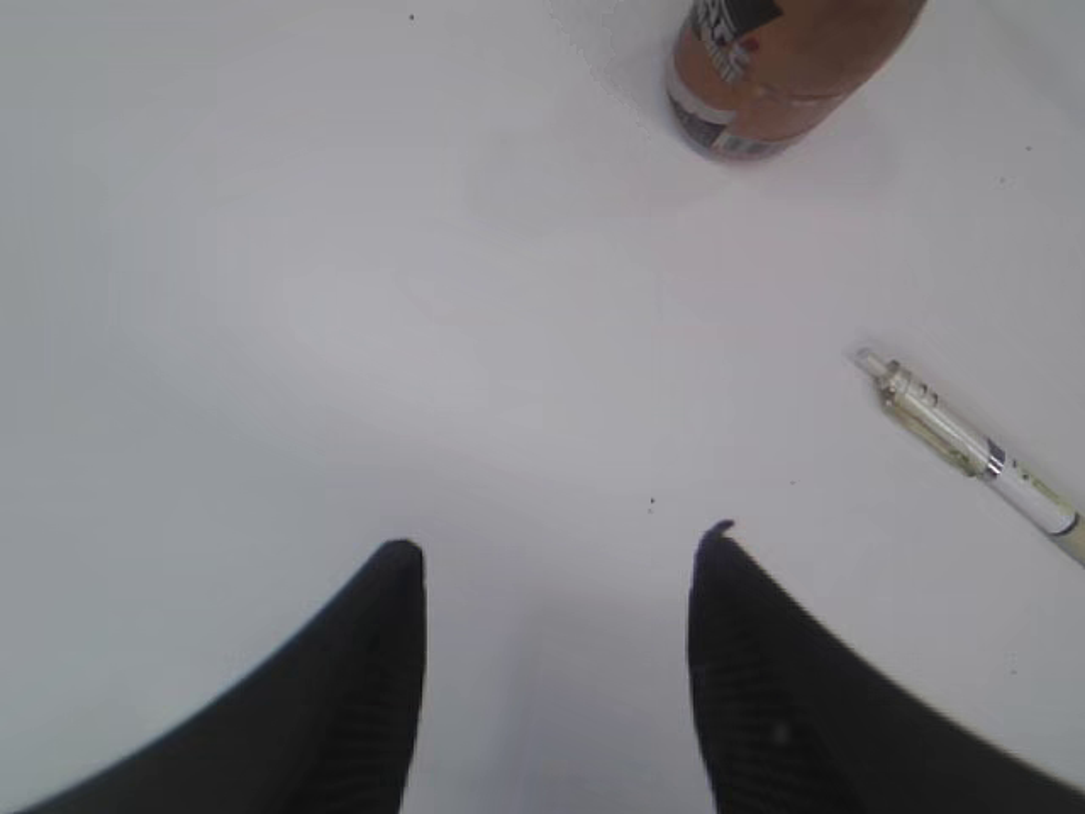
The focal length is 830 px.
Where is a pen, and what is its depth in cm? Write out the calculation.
Pixel: (909, 399)
Edges: (962, 469), (988, 438)
Size in pixels = sqrt((988 - 962)^2 + (469 - 438)^2) = 40 px
Actual size ≈ 1.4 cm
Distance from the camera = focal length * actual size / size in pixels = 830 * 1.4 / 40 = 29.1 cm
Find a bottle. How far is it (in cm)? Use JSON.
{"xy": [758, 68], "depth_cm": 23.6}
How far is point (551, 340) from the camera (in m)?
0.289
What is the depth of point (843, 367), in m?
0.299
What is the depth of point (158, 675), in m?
0.268
